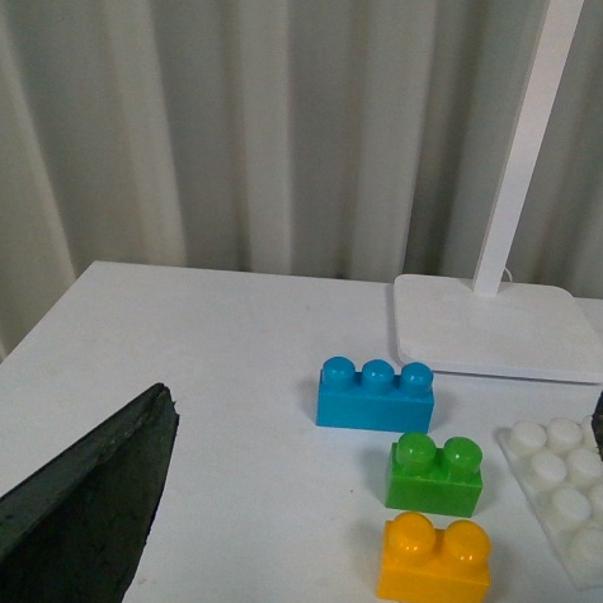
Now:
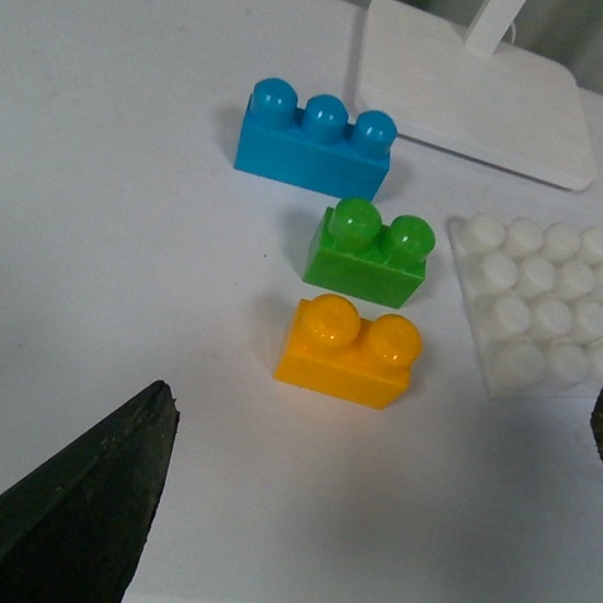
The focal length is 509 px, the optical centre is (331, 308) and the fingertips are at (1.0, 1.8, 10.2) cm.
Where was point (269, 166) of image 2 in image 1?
[343, 419]
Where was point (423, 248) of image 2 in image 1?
[473, 461]
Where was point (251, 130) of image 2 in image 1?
[325, 395]
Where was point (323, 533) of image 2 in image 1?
out of view
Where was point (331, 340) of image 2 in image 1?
[415, 551]
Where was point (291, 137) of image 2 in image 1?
[355, 395]
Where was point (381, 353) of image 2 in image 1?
[458, 556]
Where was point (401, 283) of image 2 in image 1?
[466, 494]
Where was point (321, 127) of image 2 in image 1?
[376, 383]
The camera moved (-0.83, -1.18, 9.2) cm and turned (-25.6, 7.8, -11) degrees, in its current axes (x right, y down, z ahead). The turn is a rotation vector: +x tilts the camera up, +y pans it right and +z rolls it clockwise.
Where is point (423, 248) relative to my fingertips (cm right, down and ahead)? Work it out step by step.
Match in image 1: (473, 461)
Lens distortion: small
With the camera's turn undone = (473, 461) rotated by (25.6, -7.8, 11) degrees = (388, 245)
Parallax in x = 388 − 423 = -35 px
Pixels from centre = 388 − 331 = 57 px
Depth = (focal length × move right − pixels from centre × move ahead) ÷ parallax = (509 × (-0.83) − 57 × 9.2) ÷ (-35) = (-422.47 − 524.4) ÷ (-35) = -946.87 ÷ (-35) = 27.1 cm
Right of the camera = (x − centre x) × depth ÷ focal length = (423 − 331) × 27.1 ÷ 509 = 4.9 cm
Down from the camera = (y − centre y) × depth ÷ focal length = (248 − 308) × 27.1 ÷ 509 = -3.2 cm
From the fingertips = (right, down, depth) − fingertips = (4.9, -3.2, 27.1) − (1.0, 1.8, 10.2) = (3.9, -5.0, 16.9) cm
Would closing now pinch that exact spot? no
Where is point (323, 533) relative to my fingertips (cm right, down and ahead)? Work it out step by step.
Match in image 1: out of view, so can't triangulate
Depth by eye ≈ 24.2 cm
Right of the camera = (x − centre x) × depth ÷ focal length = (323 − 331) × 24.2 ÷ 509 = -0.4 cm
Down from the camera = (y − centre y) × depth ÷ focal length = (533 − 308) × 24.2 ÷ 509 = 10.7 cm
From the fingertips = (right, down, depth) − fingertips = (-0.4, 10.7, 24.2) − (1.0, 1.8, 10.2) = (-1.4, 8.9, 14.0) cm
Would closing now pinch that exact spot? no
